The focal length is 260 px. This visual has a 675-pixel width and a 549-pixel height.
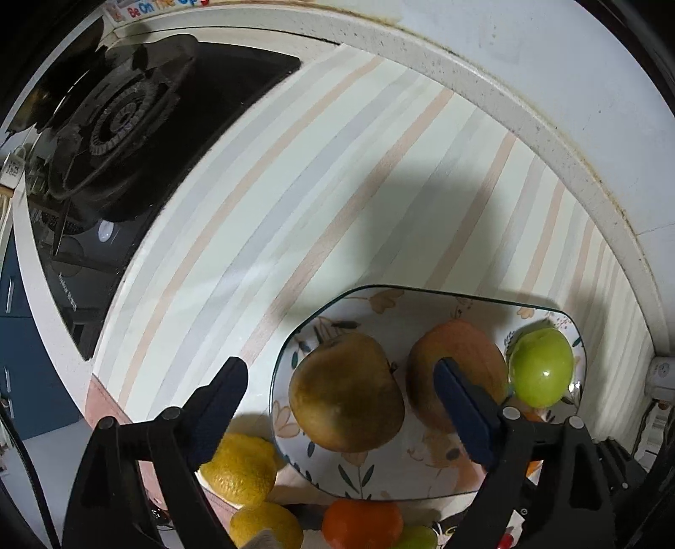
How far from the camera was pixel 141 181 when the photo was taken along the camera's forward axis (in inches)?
7.32

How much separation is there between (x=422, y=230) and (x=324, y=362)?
127mm

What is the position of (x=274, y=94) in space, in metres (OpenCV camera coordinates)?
(-0.064, -0.189, 0.198)

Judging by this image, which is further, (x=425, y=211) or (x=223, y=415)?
(x=425, y=211)

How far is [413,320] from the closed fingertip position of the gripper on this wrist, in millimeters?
62

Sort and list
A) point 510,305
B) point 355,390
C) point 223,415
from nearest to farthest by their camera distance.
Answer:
point 223,415 < point 355,390 < point 510,305

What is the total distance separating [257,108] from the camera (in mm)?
196

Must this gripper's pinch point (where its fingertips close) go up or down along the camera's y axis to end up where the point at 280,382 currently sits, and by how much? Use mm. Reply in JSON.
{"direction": "down", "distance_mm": 25}

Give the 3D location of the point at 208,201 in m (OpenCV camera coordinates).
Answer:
(-0.109, -0.071, 0.188)

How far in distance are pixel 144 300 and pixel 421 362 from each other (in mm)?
224

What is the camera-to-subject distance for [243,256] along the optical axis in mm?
185

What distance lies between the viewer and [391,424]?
11.7 centimetres

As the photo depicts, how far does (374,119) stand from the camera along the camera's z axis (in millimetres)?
196

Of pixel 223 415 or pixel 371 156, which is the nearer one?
pixel 223 415

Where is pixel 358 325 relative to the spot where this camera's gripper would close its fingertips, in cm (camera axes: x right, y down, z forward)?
(1.3, -0.9, 3.7)

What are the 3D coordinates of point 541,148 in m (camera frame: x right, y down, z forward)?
(0.217, -0.148, 0.183)

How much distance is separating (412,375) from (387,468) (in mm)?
93

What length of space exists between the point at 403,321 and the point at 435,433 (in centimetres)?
9.5

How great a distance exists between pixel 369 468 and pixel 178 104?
39.8 cm

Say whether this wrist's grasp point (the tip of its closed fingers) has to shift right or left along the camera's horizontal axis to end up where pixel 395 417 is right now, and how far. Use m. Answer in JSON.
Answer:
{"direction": "right", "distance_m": 0.029}

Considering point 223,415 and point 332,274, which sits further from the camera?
point 332,274

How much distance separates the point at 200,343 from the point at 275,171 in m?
0.15

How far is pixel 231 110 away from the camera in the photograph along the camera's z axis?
0.19 metres

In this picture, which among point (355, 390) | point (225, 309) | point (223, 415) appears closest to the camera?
point (223, 415)

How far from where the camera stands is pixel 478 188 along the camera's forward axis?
192 millimetres

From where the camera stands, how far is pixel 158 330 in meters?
0.18

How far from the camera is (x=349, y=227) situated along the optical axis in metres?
0.19
